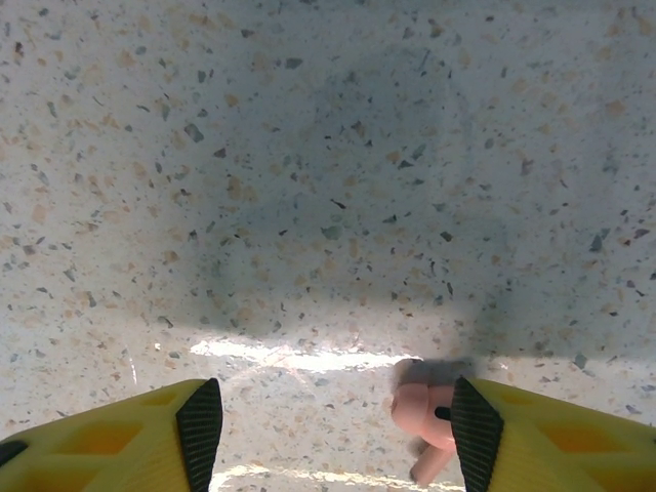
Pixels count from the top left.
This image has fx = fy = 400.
What is the depth value of the surface at (618, 232), in cm?
I'd estimate 9.1 cm.
What's the z-distance of the surface at (48, 325) from the camera, in cm?
I'd estimate 11.5 cm.
How far is the surface at (30, 106) from the table located at (308, 154), in cm?
My estimate is 6.9 cm.
The surface at (639, 368) to the salmon-pink earbud located at (422, 410), how far, in cm?
Best guess: 5.6 cm.
So how far away from us is the surface at (118, 99) in this picture, in cm?
It's about 9.4 cm away.
Can you estimate how far the surface at (118, 99) is from the surface at (618, 232), in cm?
Roughly 12.1 cm in a straight line.
